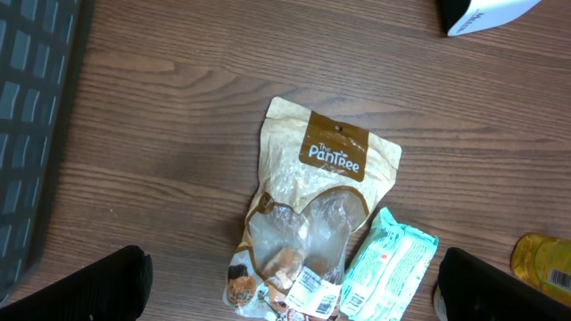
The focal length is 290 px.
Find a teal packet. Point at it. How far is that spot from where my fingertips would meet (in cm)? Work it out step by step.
Where the fingertips would meet: pixel (283, 263), depth ≈ 9.5 cm
Teal packet: pixel (385, 272), depth ≈ 30.3 cm
Ahead = object depth - fingertip depth = 30.3 - 9.5 = 20.8 cm
Right of the fingertips ≈ 10.5 cm
Down from the fingertips ≈ 8.3 cm
Straight-line distance = sqrt(ahead^2 + right^2 + down^2) = sqrt(20.8^2 + 10.5^2 + 8.3^2) = 24.7 cm
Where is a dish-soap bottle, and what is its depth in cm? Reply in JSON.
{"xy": [542, 251], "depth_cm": 31.2}
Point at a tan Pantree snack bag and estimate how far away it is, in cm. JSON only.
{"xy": [327, 165], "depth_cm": 28.5}
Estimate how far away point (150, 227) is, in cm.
30.5
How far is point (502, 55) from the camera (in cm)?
33.7
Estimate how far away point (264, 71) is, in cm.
31.3
